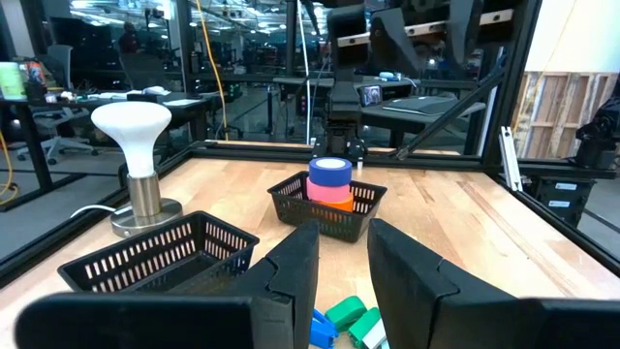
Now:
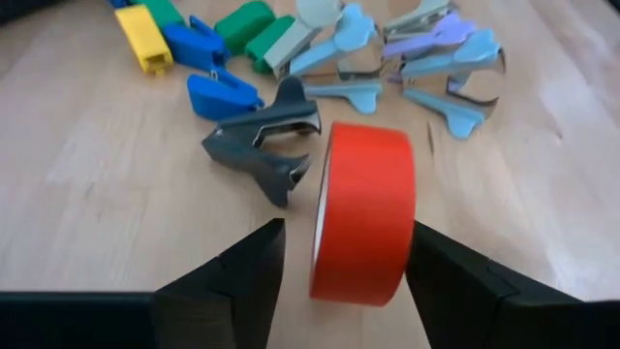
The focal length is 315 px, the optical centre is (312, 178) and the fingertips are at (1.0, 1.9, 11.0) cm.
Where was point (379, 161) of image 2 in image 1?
out of view
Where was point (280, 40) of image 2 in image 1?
[374, 328]
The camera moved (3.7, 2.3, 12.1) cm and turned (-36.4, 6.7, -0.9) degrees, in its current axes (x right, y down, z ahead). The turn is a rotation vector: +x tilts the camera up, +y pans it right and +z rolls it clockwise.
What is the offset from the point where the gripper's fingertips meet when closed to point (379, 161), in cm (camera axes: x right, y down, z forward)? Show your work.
Same point in image 1: out of view, so can't triangulate
Depth ~ 9.2 cm
Right of the camera = (x - centre x) * depth / focal length = (379 - 312) * 9.2 / 315 = 2.0 cm
Down from the camera = (y - centre y) * depth / focal length = (161 - 178) * 9.2 / 315 = -0.5 cm
From the fingertips = (right, down, depth) - fingertips = (2.0, -0.5, 9.2) - (1.0, 1.9, 11.0) = (1.0, -2.4, -1.8) cm
Between the fingers? no
